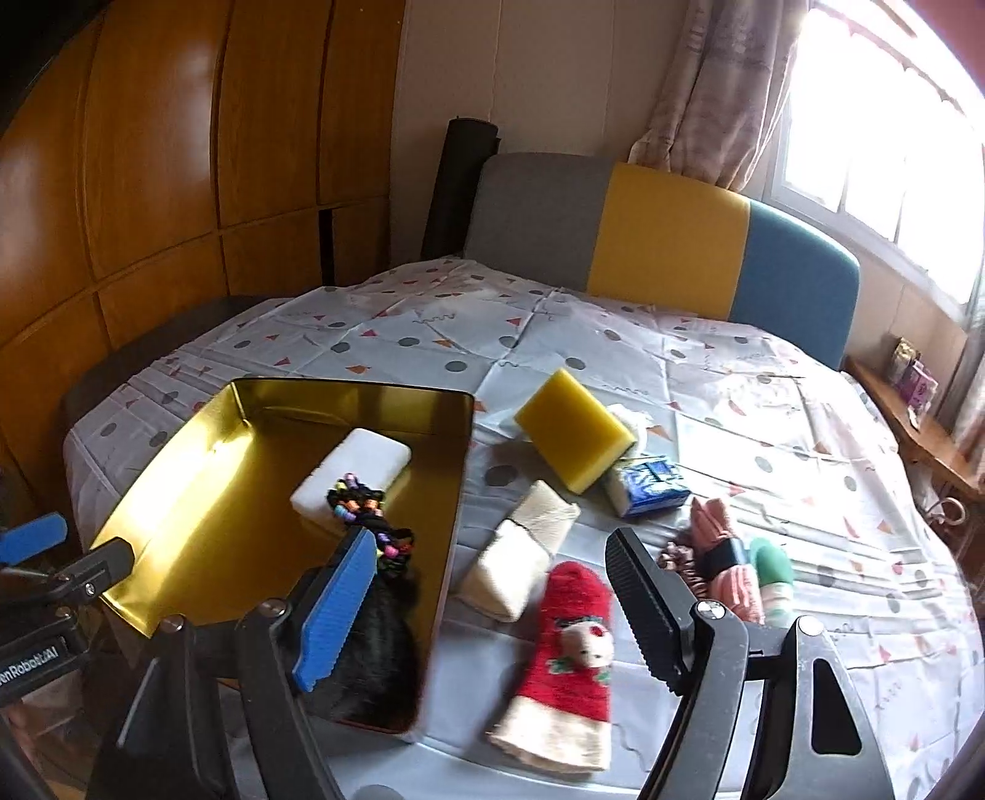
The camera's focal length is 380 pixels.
[request] In a depth image where larger numbers mean farther from the camera, which would have the larger value, the yellow sponge or the hairpiece?
[reply] The yellow sponge
[request] If the image is rotated 180 degrees, which side of the hairpiece does the blue tissue packet at [653, 487] end up on: left or right?
[reply] Left
[request] Looking at this photo, which side of the hairpiece holds the blue tissue packet at [653, 487], left or right?
[reply] Right
[request] Assuming x increases rightward, does the green roll have a smaller x-coordinate than the image's centre pixel?
[reply] No
[request] Under the convention that brightness falls off with distance from the lens in a depth image, which object shows up more brightly, the blue tissue packet at [653, 487] or the hairpiece?
[reply] The hairpiece
